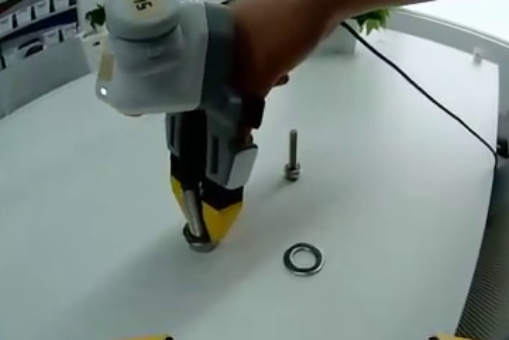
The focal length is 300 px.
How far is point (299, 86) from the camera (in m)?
0.614
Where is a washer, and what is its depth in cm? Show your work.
Pixel: (296, 247)
Edge pixels: (284, 259), (323, 259)
Apparent size = 323 - 284 = 39 px
Real size: about 3.5 cm
Depth = focal length * real size / apparent size = 300 * 3.5 / 39 = 26.9 cm
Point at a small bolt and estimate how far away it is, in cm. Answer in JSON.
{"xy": [293, 170], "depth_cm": 34.6}
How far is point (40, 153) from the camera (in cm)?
39.8
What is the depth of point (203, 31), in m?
0.131
